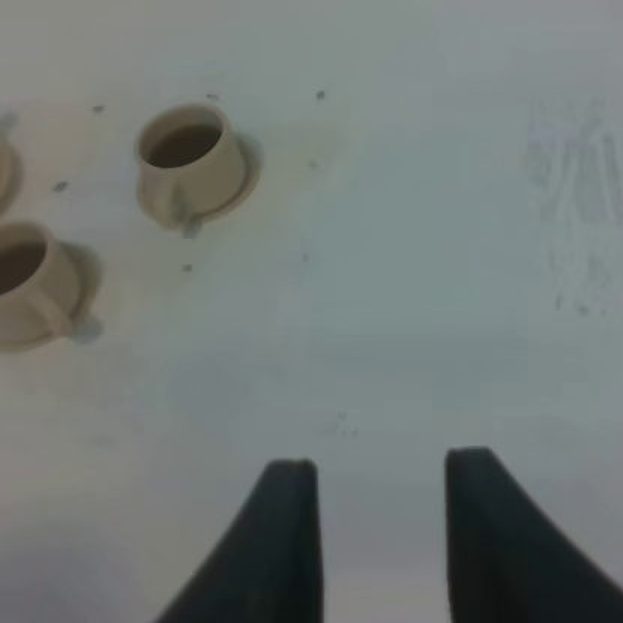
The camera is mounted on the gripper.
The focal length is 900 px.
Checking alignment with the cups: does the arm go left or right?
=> Hmm, left.
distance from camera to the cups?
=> That's 48.9 cm.
